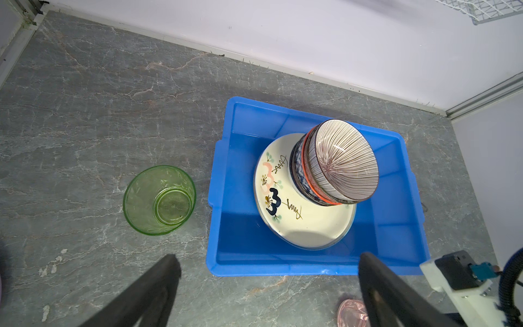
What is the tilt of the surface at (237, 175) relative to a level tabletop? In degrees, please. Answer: 1
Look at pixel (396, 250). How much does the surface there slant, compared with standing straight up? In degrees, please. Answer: 1
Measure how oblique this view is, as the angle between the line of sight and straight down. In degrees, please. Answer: 24
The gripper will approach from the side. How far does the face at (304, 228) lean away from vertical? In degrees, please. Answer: 77
